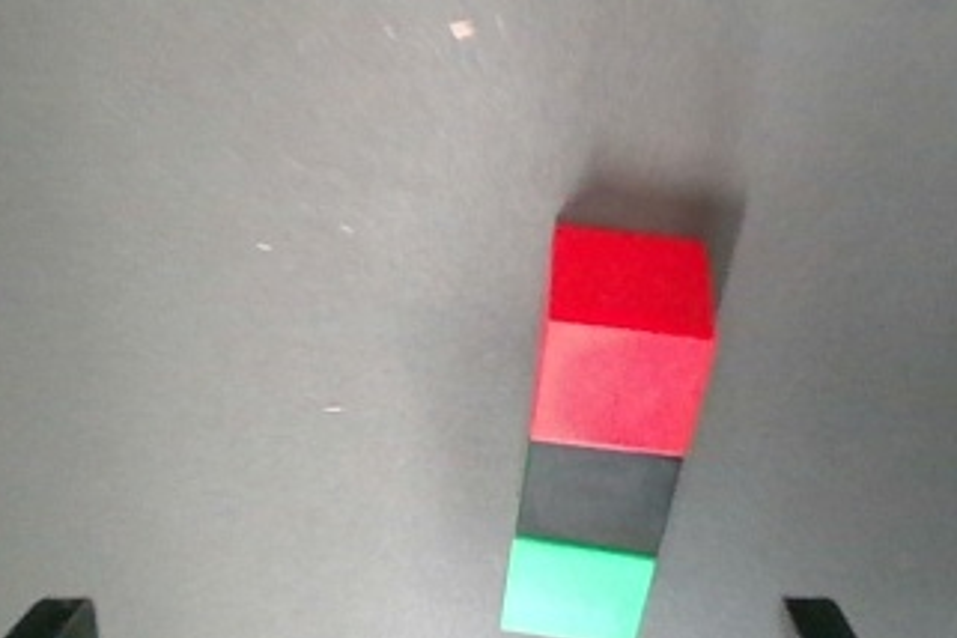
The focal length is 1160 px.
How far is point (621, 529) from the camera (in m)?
0.280
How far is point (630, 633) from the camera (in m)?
0.293
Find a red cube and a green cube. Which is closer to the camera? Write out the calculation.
Red cube: at (624, 356), depth ≈ 24.0 cm
Green cube: at (579, 594), depth ≈ 28.9 cm
Comparison: 24.0 < 28.9
Closer: red cube
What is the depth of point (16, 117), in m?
0.263
